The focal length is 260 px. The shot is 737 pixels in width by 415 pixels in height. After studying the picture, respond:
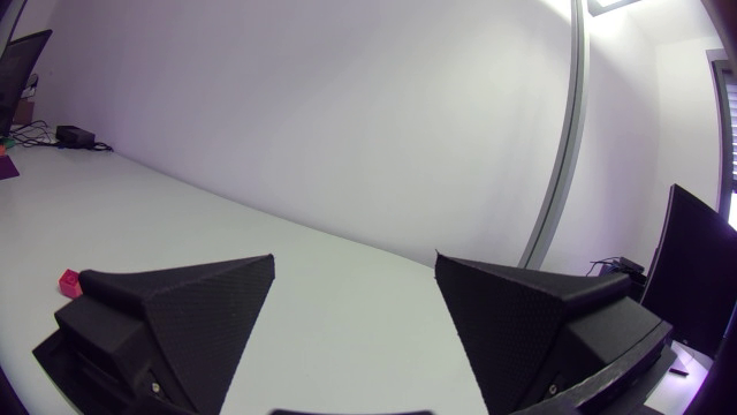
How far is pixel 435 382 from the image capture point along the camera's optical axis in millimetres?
284

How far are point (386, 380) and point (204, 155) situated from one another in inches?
31.73

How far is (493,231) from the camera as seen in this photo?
826 millimetres

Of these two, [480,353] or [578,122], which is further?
[578,122]

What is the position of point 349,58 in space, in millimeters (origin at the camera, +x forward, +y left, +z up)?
(717, 28, 410)

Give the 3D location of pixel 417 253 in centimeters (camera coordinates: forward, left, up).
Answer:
(82.6, -19.0, -19.1)

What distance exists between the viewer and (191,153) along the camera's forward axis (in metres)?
0.74

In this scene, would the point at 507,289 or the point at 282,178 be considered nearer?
the point at 507,289

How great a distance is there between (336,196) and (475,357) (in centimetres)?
72.3

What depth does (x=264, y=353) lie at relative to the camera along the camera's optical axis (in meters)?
0.26

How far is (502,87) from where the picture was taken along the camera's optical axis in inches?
29.28

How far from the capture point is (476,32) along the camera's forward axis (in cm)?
70.9

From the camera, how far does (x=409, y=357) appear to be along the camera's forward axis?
1.084 feet

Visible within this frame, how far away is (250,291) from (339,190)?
69.9 centimetres

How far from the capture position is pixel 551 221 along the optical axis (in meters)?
0.57

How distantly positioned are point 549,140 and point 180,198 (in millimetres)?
1241

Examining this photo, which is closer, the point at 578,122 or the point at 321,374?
the point at 321,374

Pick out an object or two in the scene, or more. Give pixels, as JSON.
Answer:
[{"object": "red brick", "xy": [69, 281]}]
